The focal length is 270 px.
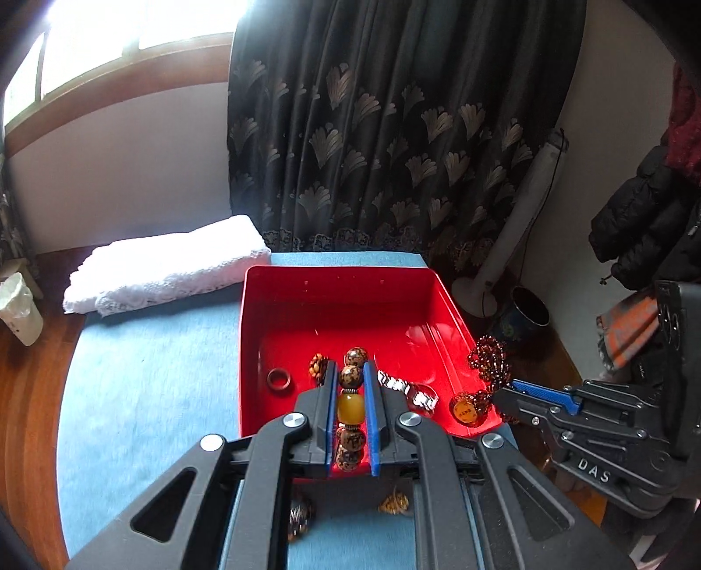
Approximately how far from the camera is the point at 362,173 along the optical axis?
0.830 m

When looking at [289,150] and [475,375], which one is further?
[289,150]

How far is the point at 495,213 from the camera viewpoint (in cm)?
107.0

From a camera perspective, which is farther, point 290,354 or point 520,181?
point 520,181

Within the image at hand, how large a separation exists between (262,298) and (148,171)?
82.9cm

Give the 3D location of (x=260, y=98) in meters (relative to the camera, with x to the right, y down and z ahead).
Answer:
(-0.277, -0.617, 0.628)

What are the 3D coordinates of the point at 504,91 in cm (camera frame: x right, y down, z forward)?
(58.7, -78.5, 66.6)

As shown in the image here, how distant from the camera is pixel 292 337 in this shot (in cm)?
32.3

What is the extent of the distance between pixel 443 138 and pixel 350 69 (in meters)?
0.426

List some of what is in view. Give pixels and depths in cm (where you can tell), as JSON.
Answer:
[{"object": "blue cloth", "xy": [145, 395], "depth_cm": 22.1}, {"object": "large-bead bracelet", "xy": [352, 406]}, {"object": "orange round pendant", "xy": [465, 410]}, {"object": "metal watch", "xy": [410, 390]}]

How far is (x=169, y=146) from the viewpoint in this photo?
0.638 m

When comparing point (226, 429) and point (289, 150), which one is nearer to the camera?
point (226, 429)

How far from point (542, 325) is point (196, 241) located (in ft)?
3.737

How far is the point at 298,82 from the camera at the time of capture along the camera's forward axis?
54.9 cm

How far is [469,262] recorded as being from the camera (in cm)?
127.4

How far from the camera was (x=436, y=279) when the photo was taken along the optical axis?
355 millimetres

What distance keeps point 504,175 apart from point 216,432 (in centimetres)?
120.8

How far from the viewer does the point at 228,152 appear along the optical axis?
0.687 meters
